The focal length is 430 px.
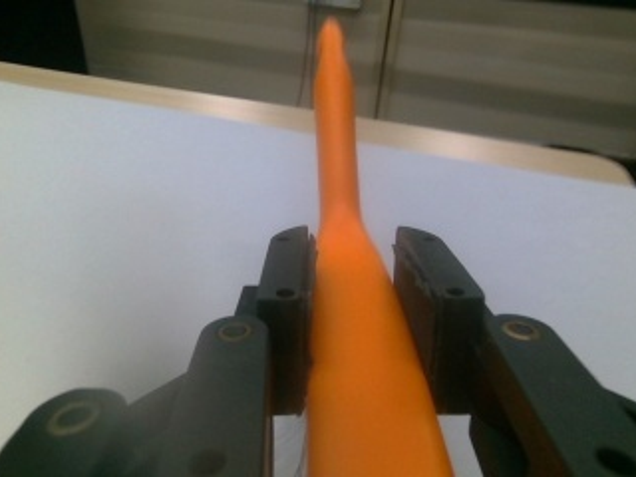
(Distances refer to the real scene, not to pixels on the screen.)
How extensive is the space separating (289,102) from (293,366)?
4.780 ft

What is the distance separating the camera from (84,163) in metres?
0.303

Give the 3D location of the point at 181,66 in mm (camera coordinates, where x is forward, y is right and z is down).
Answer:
(1459, -463, -585)

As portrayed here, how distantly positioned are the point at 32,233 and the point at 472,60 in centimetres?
131.5

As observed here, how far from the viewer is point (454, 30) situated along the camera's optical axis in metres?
1.245

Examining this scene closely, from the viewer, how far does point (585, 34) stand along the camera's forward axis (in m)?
1.157

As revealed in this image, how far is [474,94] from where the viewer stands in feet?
4.355

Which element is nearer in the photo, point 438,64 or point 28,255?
point 28,255

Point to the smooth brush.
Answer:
(346, 259)

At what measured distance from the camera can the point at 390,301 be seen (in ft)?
0.309

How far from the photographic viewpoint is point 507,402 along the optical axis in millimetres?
61

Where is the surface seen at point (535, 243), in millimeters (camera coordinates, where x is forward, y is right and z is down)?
(257, 130, 3)

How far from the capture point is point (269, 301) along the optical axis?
0.256ft

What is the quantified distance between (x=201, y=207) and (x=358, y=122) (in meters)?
0.224

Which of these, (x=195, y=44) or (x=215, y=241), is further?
(x=195, y=44)

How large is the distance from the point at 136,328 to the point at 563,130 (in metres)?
1.426

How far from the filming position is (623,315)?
0.707 feet

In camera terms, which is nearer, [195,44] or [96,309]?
[96,309]
